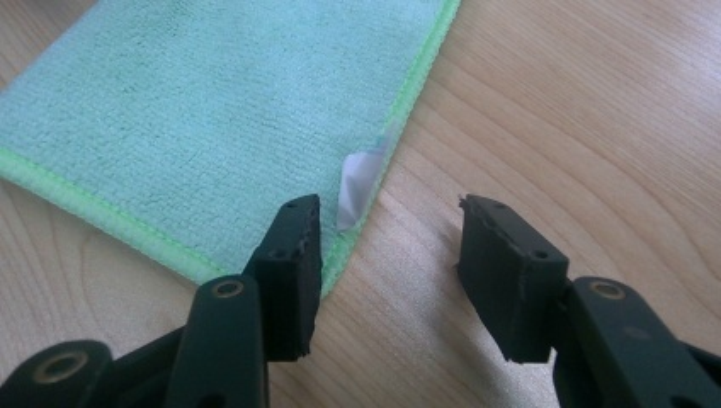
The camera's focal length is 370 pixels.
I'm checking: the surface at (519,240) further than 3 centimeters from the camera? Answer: yes
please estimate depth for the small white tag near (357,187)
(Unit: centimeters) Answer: 10.7 centimeters.
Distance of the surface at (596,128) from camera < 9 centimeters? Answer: no
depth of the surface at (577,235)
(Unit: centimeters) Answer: The surface at (577,235) sits about 11.3 centimeters away.
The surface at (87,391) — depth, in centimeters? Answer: Roughly 4.6 centimeters.
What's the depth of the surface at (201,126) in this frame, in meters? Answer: 0.113 meters from the camera.
